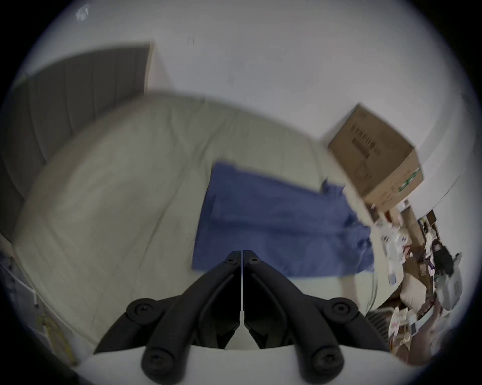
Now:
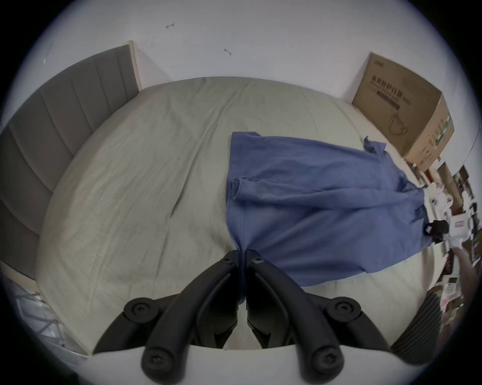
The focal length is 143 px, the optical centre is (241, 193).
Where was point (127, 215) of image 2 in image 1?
[125, 206]
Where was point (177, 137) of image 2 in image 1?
[173, 152]
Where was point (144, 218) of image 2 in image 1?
[140, 211]
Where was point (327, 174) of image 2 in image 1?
[280, 205]
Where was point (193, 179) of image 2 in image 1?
[182, 190]
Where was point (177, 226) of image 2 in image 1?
[166, 222]
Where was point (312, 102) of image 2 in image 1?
[289, 142]
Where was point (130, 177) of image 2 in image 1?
[130, 175]
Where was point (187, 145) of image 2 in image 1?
[180, 162]
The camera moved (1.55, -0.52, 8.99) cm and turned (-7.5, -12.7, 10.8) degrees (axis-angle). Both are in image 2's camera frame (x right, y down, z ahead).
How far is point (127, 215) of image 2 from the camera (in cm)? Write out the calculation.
Same point in image 1: (125, 206)
Lens distortion: too large to triangulate
Depth by eye: about 18.4 cm
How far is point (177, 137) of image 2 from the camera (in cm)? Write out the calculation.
Same point in image 1: (173, 152)
Lens distortion: too large to triangulate
Depth by eye: about 28.8 cm
